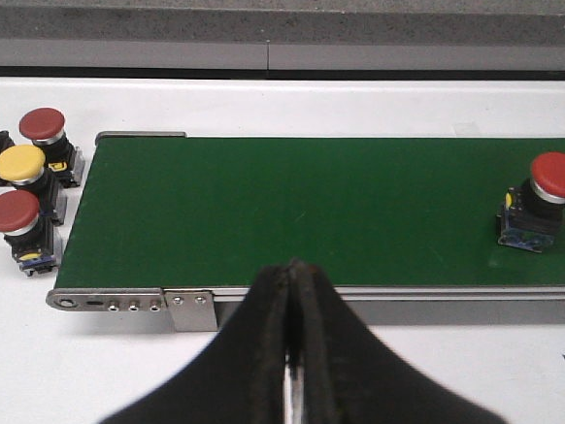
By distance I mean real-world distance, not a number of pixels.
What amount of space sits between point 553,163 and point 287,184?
0.641 ft

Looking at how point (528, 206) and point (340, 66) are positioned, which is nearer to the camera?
point (528, 206)

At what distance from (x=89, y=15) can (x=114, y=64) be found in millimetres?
72

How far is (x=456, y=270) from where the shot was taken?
0.350 metres

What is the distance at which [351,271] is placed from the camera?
0.348 metres

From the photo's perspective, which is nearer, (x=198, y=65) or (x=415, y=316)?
(x=415, y=316)

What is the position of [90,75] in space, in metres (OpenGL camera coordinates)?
(-0.231, 0.165, -0.572)

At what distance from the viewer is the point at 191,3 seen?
1.618ft

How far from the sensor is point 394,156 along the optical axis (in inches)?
16.32

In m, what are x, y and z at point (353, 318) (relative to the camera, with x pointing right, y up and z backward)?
(0.013, -0.019, -0.088)

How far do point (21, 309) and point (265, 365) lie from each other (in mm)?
387

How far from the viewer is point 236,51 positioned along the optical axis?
545mm

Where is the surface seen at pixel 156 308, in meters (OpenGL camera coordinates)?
(-0.090, -0.068, -0.345)

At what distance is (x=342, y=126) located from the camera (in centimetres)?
53.0

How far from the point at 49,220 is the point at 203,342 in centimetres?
17.3

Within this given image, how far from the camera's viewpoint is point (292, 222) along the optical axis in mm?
372

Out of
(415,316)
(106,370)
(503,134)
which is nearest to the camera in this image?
(106,370)

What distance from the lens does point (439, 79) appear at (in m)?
0.583

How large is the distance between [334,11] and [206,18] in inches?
5.37

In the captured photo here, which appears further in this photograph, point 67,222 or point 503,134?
point 503,134

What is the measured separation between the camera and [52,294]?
331mm

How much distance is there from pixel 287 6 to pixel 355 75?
128mm

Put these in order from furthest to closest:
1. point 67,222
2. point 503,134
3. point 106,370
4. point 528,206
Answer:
point 503,134
point 67,222
point 106,370
point 528,206
